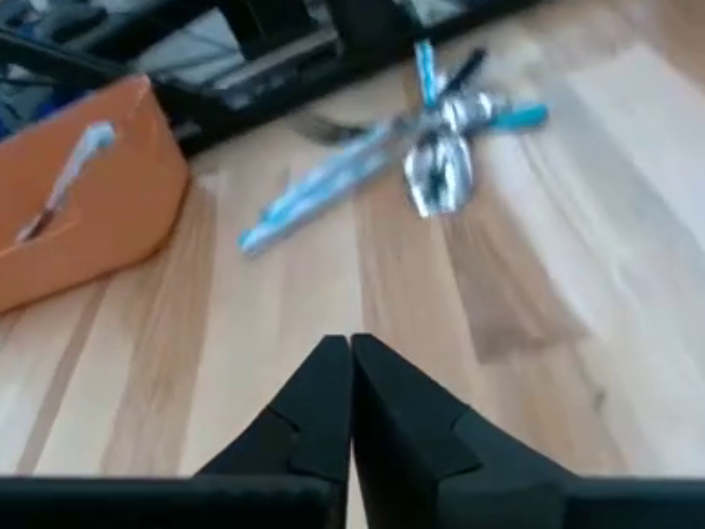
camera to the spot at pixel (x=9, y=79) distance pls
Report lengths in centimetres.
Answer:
44.5 centimetres.
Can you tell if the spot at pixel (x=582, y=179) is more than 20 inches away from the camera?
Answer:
no
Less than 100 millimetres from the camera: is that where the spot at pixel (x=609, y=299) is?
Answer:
no
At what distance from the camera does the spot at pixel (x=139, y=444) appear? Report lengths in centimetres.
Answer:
Looks like 26.4 centimetres.
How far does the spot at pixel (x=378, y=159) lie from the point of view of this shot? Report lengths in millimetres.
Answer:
355 millimetres, roughly.
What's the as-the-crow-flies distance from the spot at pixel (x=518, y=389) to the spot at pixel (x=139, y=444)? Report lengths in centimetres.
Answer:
Around 16.9 centimetres.
